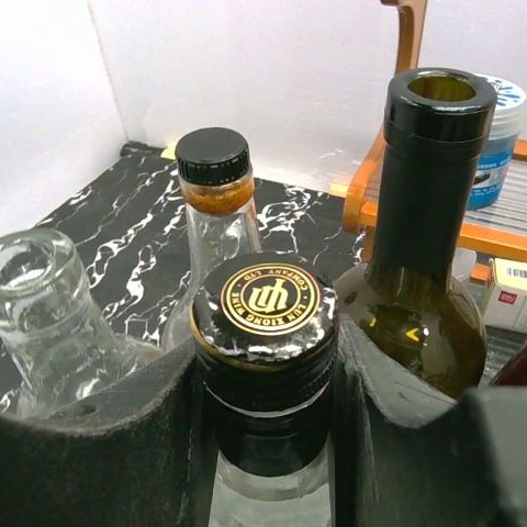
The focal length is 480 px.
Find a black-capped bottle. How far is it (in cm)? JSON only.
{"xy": [266, 304], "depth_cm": 9.5}
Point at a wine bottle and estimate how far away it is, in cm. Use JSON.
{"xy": [407, 302], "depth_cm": 16.8}
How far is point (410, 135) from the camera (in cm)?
13.0
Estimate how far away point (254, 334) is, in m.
0.09
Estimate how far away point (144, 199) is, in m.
0.60
